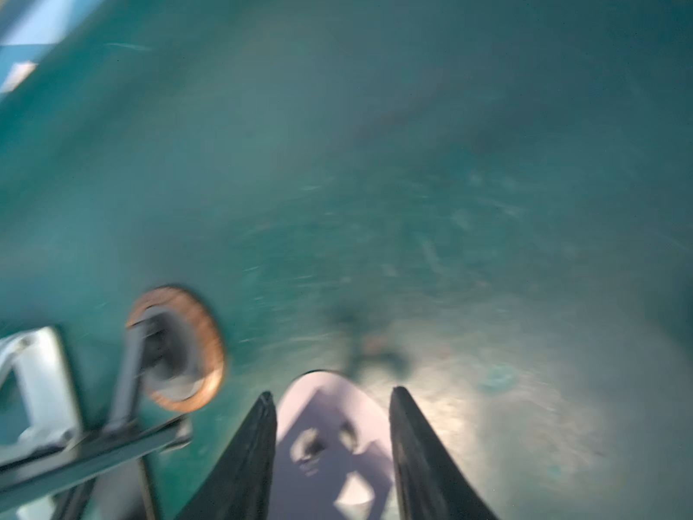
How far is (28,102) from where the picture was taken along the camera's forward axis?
0.229m

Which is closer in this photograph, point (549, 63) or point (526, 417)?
point (549, 63)

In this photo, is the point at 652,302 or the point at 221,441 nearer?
the point at 652,302

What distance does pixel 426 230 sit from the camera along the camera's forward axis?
163 mm

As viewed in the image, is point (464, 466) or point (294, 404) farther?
point (294, 404)

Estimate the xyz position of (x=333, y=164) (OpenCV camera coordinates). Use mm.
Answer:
(-8, -53, 169)

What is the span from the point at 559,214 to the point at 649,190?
3.4 cm

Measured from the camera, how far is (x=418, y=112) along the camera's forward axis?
0.500ft

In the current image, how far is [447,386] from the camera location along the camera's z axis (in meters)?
0.176

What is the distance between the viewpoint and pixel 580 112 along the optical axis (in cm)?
13.6

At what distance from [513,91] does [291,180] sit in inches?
4.85

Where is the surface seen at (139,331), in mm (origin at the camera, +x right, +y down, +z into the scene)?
(-148, 47, 201)

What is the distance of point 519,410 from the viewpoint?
169mm

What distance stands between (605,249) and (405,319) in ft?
0.322

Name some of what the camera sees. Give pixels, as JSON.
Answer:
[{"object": "lilac stand", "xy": [328, 427]}]

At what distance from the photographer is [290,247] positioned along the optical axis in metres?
0.186

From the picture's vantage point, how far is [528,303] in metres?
0.157
